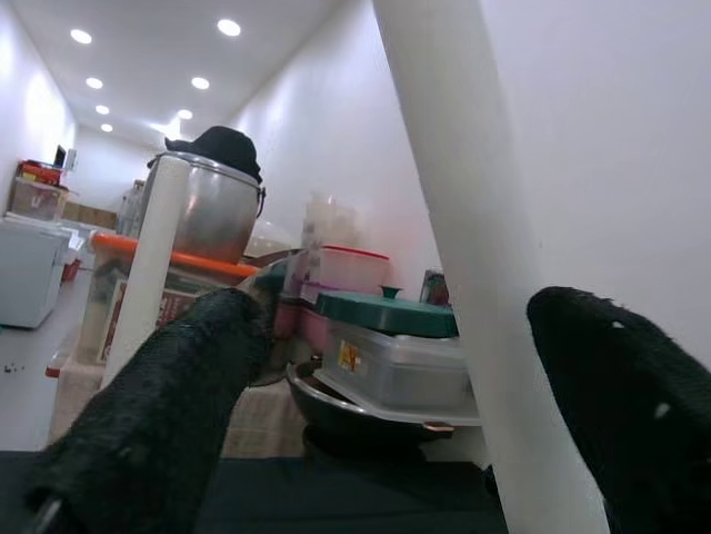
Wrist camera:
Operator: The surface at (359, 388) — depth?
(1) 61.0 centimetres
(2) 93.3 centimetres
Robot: 2
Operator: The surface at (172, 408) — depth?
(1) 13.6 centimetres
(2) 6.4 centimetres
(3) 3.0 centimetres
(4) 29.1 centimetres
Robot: 2
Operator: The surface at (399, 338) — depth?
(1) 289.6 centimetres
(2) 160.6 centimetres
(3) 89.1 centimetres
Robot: 3
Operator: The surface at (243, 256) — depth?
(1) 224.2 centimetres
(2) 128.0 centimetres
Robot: 2
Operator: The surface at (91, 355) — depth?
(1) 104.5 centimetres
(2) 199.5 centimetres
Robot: 1
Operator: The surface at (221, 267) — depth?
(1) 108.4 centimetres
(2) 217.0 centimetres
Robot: 1
